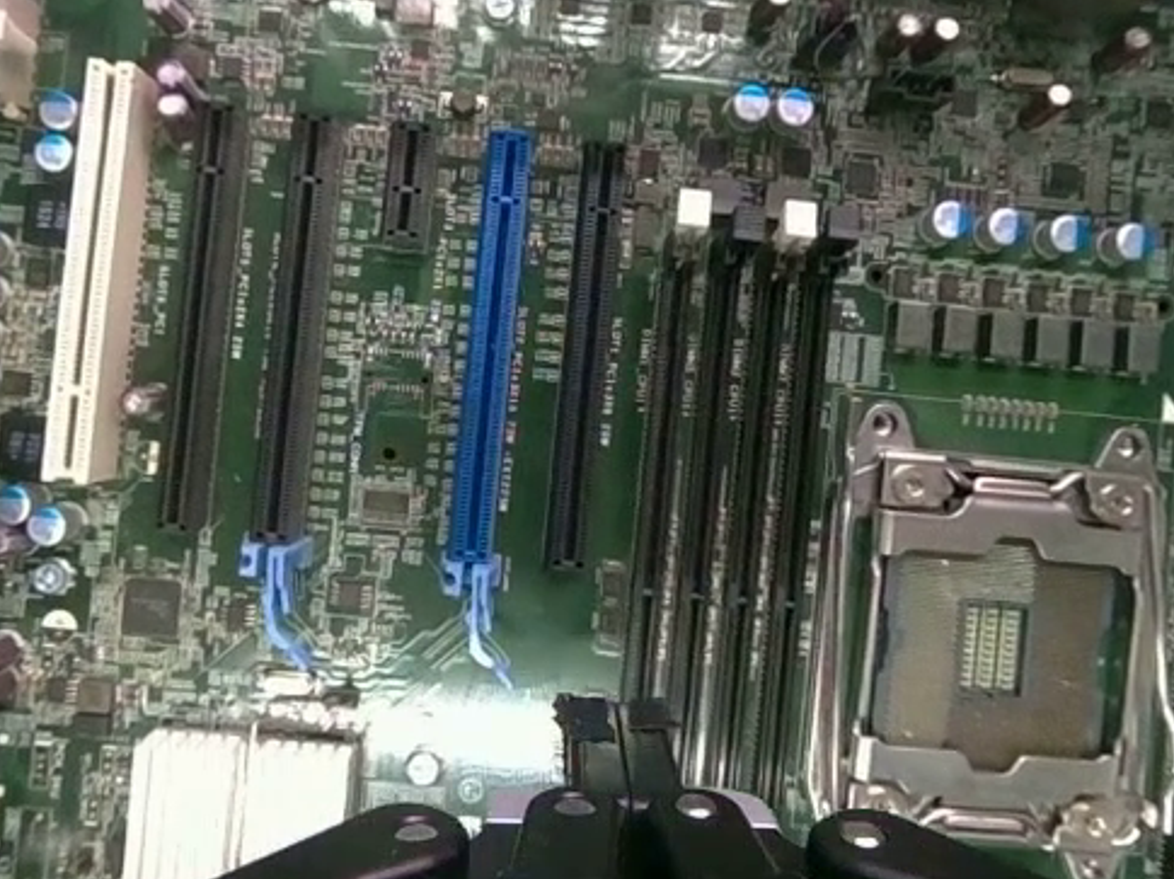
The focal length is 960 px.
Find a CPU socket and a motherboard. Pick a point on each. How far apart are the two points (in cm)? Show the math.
CPU socket: pixel (996, 713), depth ~ 20.7 cm
Motherboard: pixel (485, 337), depth ~ 20.3 cm
Difference across the image ~ 13.8 cm
Depth difference = 20.7 - 20.3 = 0.4 cm
Distance = sqrt(difference across the image**2 + depth difference**2) = sqrt(13.8**2 + 0.4**2) = 13.8 cm
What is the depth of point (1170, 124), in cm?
21.3
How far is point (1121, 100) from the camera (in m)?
0.214
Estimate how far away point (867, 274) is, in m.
0.209
